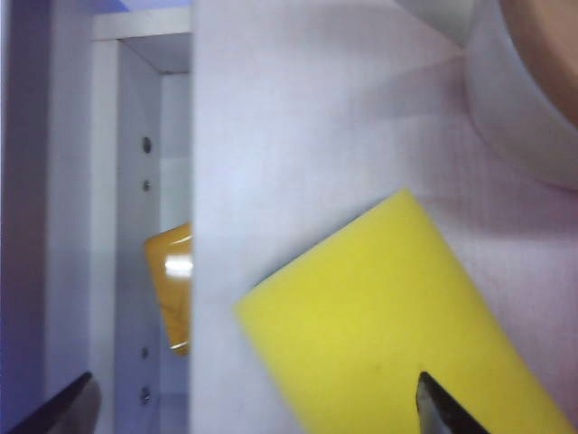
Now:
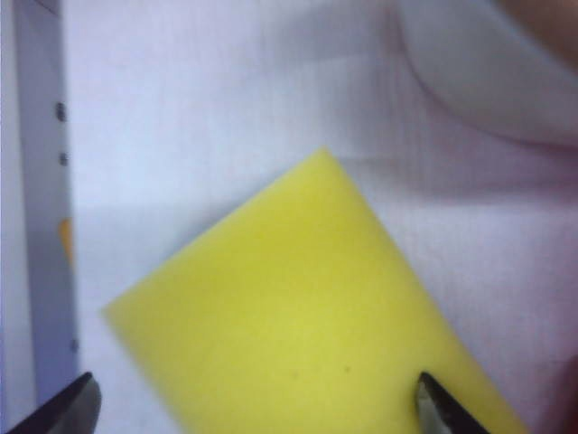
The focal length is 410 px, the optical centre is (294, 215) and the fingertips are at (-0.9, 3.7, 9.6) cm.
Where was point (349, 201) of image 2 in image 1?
[428, 231]
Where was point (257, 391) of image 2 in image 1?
[350, 378]
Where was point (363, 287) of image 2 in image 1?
[438, 300]
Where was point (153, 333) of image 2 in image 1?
[271, 327]
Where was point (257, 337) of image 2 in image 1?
[351, 335]
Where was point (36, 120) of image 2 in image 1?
[129, 153]
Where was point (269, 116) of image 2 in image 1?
[354, 162]
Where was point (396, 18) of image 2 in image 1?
[463, 87]
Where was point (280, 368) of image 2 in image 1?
[369, 361]
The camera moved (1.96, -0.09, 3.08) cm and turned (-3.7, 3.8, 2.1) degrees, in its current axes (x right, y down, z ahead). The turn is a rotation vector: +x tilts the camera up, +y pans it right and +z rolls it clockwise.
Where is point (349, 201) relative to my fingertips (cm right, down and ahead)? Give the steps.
In image 1: (428, 231)
Lens distortion: small
Without the rotation = (428, 231) rotated by (3.7, -3.8, -2.1) degrees = (398, 200)
Parallax in x = 398 - 349 = 49 px
Pixels from centre = 398 - 294 = 104 px
Depth = (focal length * move right - pixels from centre * move ahead) / parallax = (410 * 1.96 - 104 * 3.08) / 49 = (803.6 - 320.32) / 49 = 483.28 / 49 = 9.9 cm
Right of the camera = (x - centre x) * depth / focal length = (349 - 294) * 9.9 / 410 = 1.3 cm
Down from the camera = (y - centre y) * depth / focal length = (201 - 215) * 9.9 / 410 = -0.3 cm
From the fingertips = (right, down, depth) - fingertips = (1.3, -0.3, 9.9) - (-0.9, 3.7, 9.6) = (2.2, -4.0, 0.3) cm
Between the fingers? no
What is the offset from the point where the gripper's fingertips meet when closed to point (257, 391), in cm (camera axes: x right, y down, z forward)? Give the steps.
In image 1: (350, 378)
Lens distortion: small
Without the rotation = (350, 378) rotated by (3.7, -3.8, -2.1) degrees = (327, 345)
Parallax in x = 327 - 257 = 70 px
Pixels from centre = 327 - 294 = 33 px
Depth = (focal length * move right - pixels from centre * move ahead) / parallax = (410 * 1.96 - 33 * 3.08) / 70 = (803.6 - 101.64) / 70 = 701.96 / 70 = 10.0 cm
Right of the camera = (x - centre x) * depth / focal length = (257 - 294) * 10.0 / 410 = -0.9 cm
Down from the camera = (y - centre y) * depth / focal length = (391 - 215) * 10.0 / 410 = 4.3 cm
From the fingertips = (right, down, depth) - fingertips = (-0.9, 4.3, 10.0) - (-0.9, 3.7, 9.6) = (0.0, 0.6, 0.4) cm
Between the fingers? yes
